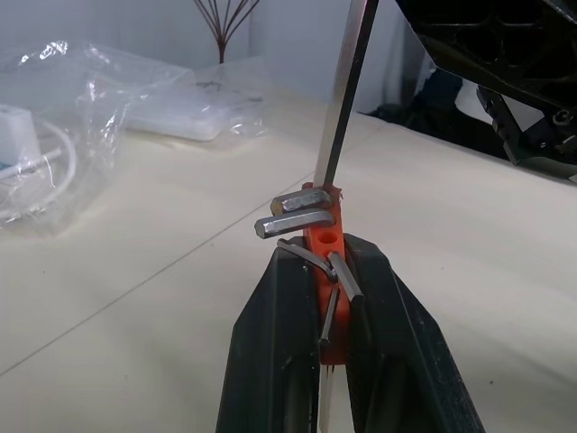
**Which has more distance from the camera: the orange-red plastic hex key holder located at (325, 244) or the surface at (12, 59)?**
The surface at (12, 59) is further away.

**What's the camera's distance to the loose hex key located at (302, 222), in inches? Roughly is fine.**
It's about 3 in away.

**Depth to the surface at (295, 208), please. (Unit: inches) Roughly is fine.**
Roughly 3 in from the viewpoint.

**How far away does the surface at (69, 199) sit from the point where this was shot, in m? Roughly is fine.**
The depth is 0.31 m.

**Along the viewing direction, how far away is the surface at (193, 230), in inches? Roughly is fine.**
It's 12 in away.

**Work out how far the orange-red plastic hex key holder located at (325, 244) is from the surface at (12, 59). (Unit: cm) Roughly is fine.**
Just about 47 cm.

